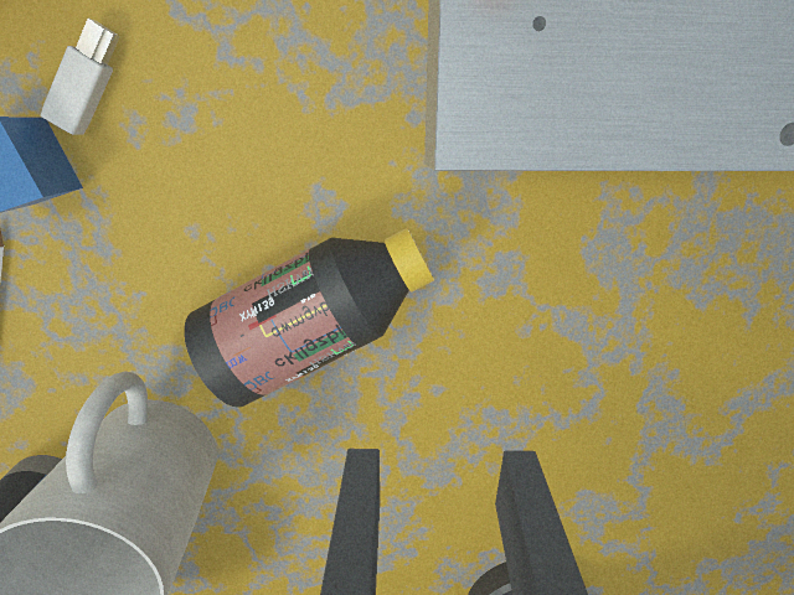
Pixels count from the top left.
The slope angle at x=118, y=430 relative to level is 87°.
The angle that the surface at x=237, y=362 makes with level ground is 4°.
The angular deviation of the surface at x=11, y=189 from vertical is 90°.
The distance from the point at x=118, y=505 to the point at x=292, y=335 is 11 centimeters.
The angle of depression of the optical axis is 70°.
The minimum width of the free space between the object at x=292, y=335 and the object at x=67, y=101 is 10 centimeters.
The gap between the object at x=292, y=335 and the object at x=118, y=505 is 4 centimeters.
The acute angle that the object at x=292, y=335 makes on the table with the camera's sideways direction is 27°.
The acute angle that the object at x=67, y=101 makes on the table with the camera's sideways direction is 57°.
